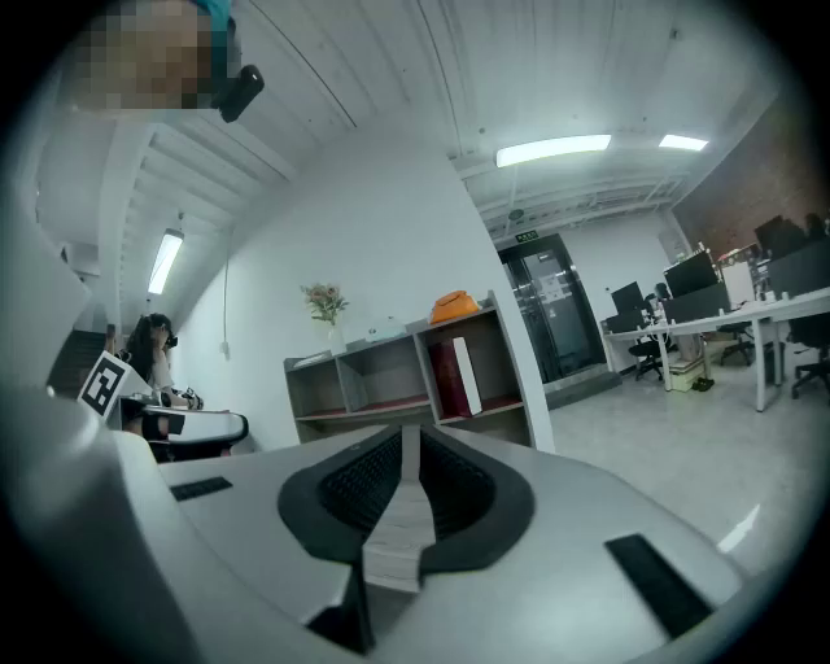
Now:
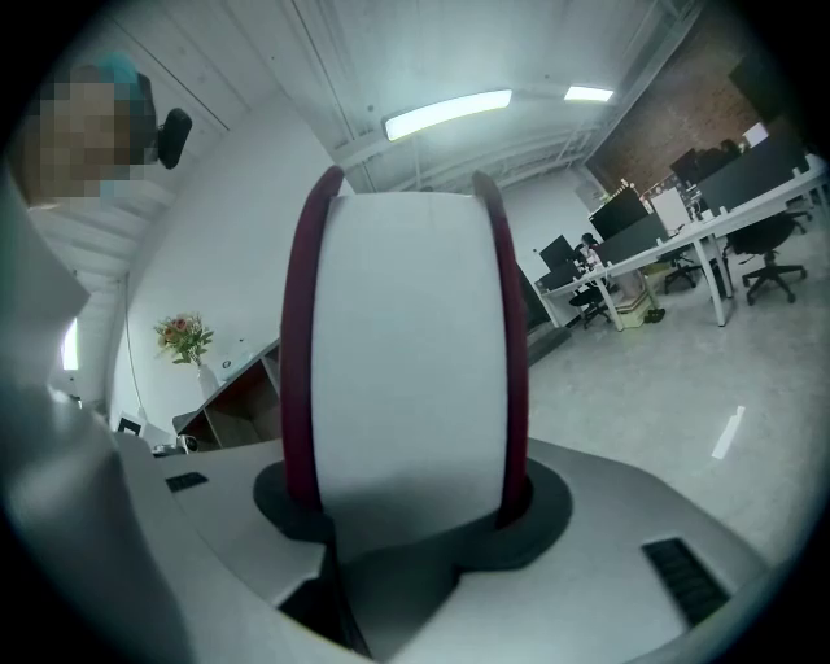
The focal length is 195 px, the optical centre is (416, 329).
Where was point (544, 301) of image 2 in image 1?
[604, 342]
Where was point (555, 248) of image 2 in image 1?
[627, 292]
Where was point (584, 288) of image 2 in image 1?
[645, 339]
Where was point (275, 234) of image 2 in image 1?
[417, 244]
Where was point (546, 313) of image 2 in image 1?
[604, 354]
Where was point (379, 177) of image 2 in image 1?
[476, 191]
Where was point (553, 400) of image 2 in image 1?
[585, 438]
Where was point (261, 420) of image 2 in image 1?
[374, 377]
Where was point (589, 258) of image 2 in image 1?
[656, 311]
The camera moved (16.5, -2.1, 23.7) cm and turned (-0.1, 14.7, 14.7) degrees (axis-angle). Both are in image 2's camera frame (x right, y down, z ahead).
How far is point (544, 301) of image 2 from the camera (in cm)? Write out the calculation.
Same point in image 1: (604, 342)
Lens distortion: too large to triangulate
Depth: about 296.7 cm
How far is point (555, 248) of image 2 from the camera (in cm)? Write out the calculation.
Same point in image 1: (627, 292)
Lens distortion: too large to triangulate
Depth: about 231.5 cm
